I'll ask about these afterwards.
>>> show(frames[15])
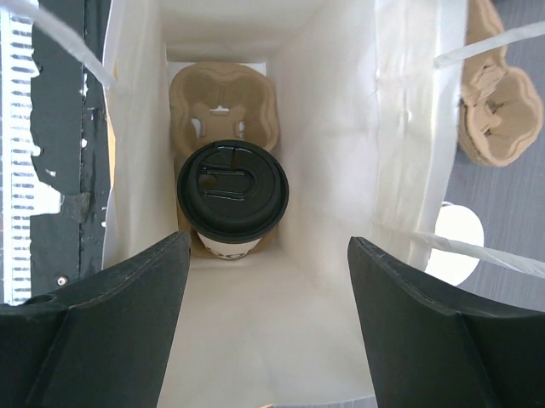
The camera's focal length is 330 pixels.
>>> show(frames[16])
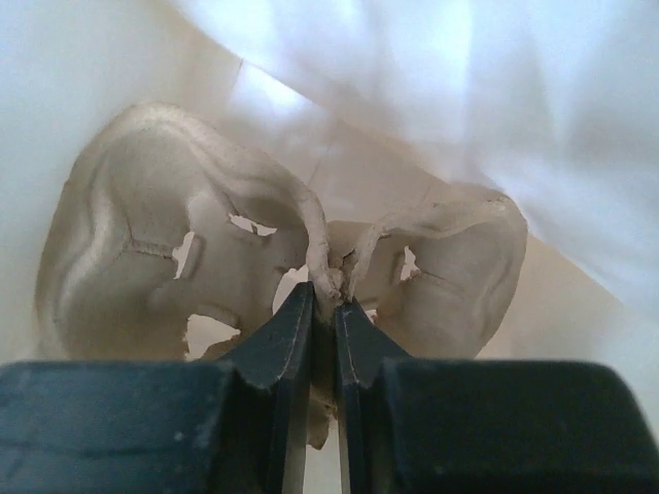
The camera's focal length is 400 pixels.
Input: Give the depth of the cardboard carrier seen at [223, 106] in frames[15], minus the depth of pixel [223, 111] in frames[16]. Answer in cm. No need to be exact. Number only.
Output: 10
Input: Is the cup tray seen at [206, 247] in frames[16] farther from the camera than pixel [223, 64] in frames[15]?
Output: No.
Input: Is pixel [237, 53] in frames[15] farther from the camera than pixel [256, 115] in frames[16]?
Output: Yes.
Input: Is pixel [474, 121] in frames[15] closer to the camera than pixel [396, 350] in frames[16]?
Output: No.
